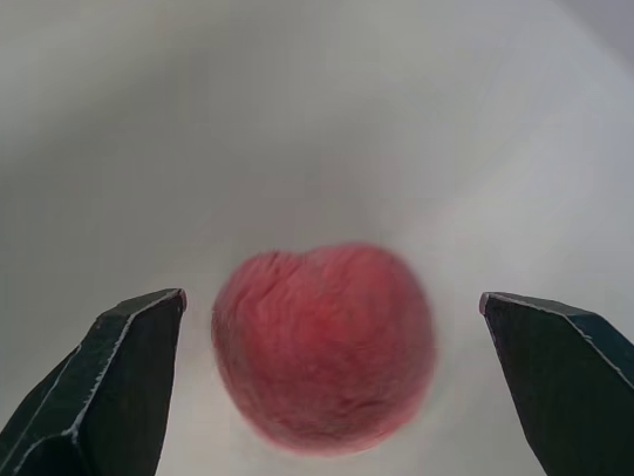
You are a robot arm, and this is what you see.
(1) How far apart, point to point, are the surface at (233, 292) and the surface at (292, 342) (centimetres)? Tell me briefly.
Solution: Somewhere around 2.0 centimeters.
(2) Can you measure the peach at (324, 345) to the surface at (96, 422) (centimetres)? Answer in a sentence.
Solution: I'd say 5.2 centimeters.
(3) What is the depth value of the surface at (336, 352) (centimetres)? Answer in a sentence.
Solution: It's roughly 10.1 centimeters from the lens.
